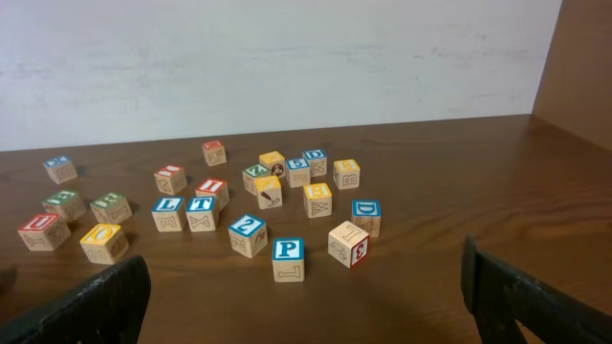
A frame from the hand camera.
The yellow-faced cube at (x=105, y=245) lies ahead of the gripper tips, along the gripper axis, by 18.0 cm.
The red-faced cube at (x=43, y=232) sits 37.5 cm from the gripper's fingertips.
The side-to-side move that centers the gripper on the yellow-faced cube at (x=105, y=245) is 20.2 cm left.
